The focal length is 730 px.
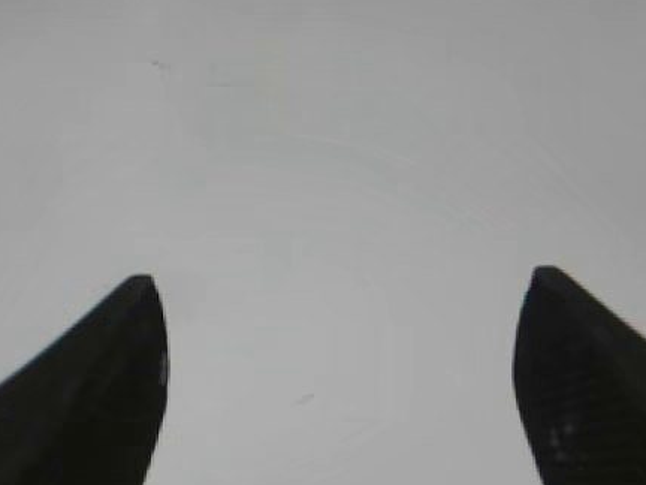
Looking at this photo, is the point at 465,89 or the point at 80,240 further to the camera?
the point at 465,89

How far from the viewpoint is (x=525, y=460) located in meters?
0.316

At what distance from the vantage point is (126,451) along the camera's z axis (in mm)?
103

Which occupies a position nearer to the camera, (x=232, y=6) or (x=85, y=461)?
(x=85, y=461)

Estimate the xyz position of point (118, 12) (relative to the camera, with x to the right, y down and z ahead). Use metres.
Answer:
(-0.131, -0.148, 0.469)

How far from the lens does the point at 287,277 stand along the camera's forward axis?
1.193ft

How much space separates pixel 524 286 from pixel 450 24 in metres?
0.192

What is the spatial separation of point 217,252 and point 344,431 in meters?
0.109

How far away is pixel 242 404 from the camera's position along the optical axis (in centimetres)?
33.1

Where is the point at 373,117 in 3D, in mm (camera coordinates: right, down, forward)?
(29, -72, 419)

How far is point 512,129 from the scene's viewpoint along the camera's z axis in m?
0.414

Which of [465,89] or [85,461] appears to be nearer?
[85,461]

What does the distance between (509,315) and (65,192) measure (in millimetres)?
236

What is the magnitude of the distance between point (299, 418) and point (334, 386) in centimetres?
2.0

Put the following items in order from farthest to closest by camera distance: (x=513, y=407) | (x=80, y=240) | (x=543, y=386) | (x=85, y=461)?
1. (x=80, y=240)
2. (x=513, y=407)
3. (x=543, y=386)
4. (x=85, y=461)

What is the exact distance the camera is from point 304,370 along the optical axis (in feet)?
1.109

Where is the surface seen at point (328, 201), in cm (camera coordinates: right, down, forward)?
(0.3, -2.2, 38.7)

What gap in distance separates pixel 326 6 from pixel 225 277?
209mm

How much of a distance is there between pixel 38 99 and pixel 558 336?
1.286 feet

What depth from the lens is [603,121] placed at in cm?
41.6

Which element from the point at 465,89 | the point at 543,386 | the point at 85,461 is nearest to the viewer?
the point at 85,461

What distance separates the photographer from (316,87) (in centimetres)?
43.2

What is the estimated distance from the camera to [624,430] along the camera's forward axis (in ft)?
0.282
